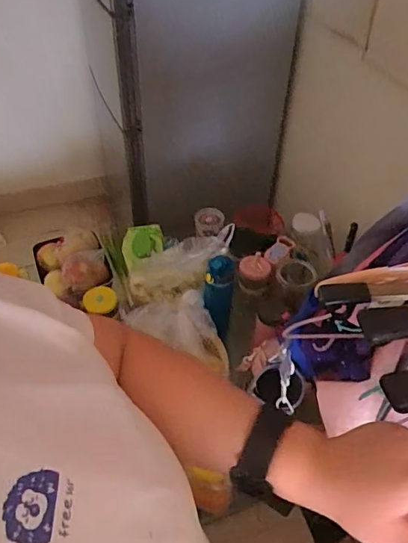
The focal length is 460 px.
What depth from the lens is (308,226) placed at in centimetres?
132.0

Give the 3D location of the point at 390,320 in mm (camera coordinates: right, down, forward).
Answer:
(153, 40, 385)

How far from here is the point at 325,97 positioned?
148.6cm

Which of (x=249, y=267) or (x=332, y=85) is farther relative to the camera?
(x=332, y=85)

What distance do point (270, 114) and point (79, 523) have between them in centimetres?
172.5

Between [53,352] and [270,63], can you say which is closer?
[53,352]

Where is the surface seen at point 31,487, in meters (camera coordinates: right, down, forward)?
(-0.083, 0.103, 0.219)

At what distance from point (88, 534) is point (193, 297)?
945 mm

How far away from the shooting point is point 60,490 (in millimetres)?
230

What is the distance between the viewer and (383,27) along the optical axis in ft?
3.706

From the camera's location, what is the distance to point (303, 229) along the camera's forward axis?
4.367 ft

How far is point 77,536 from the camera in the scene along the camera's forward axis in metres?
0.228

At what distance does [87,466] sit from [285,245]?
112.9cm

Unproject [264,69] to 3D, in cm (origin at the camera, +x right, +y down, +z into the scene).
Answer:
(20.9, -69.9, 157.9)

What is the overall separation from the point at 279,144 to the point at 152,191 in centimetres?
68.6

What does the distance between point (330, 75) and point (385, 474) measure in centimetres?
134.8

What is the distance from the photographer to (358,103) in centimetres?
134.4

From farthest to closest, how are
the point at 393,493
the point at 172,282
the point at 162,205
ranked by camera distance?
the point at 162,205, the point at 172,282, the point at 393,493

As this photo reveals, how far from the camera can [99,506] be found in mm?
245

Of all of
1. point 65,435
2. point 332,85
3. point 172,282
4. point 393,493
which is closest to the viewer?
point 65,435

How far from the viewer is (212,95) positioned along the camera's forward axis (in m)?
1.681

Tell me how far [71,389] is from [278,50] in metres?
1.551

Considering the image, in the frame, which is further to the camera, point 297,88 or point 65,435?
point 297,88
